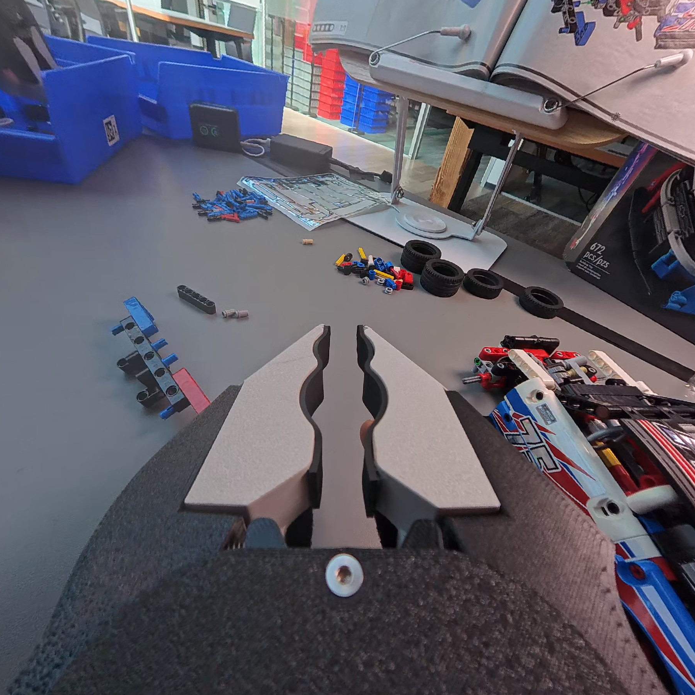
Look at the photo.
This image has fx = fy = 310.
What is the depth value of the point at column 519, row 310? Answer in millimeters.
346 mm

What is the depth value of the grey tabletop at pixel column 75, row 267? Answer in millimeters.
267 mm

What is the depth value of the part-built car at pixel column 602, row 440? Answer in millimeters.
166 mm

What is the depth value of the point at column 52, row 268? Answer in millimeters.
261 mm

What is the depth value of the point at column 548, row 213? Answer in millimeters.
3205 mm

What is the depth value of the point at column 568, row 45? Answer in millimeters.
265 mm

